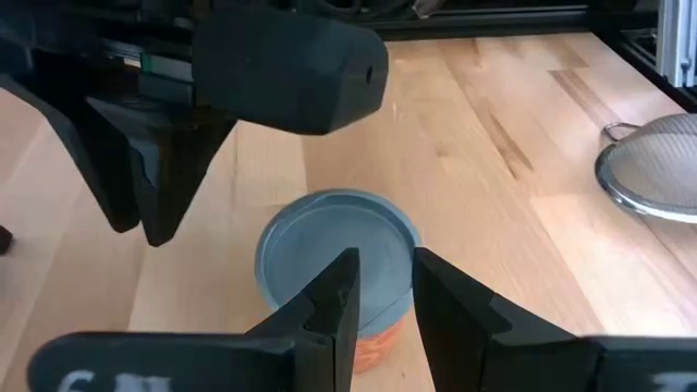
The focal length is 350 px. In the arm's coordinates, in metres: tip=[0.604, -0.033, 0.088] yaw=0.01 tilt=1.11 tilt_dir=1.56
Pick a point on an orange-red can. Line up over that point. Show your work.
Orange-red can: pixel (327, 245)
Where the gripper would land: (380, 286)
Error right in the picture ≈ -0.019 m
Error up in the picture ≈ 0.016 m
Picture right, in the arm's axes = (cos(yaw), sin(yaw)) = (cos(0.01), sin(0.01)) = (1.000, 0.010)
Picture up, in the arm's axes = (-sin(yaw), cos(yaw)) = (-0.010, 1.000)
Move = error right * picture right + error up * picture up = -0.019 * (1.000, 0.010) + 0.016 * (-0.010, 1.000) = (-0.019, 0.016) m
New position = tip + move = (0.604, -0.033) + (-0.019, 0.016) = (0.585, -0.017) m
Distance to move = sqrt((-0.019)^2 + 0.016^2) = 0.025 m
Lined up already (within 0.02 m)? 0.025 >= 0.02, so no
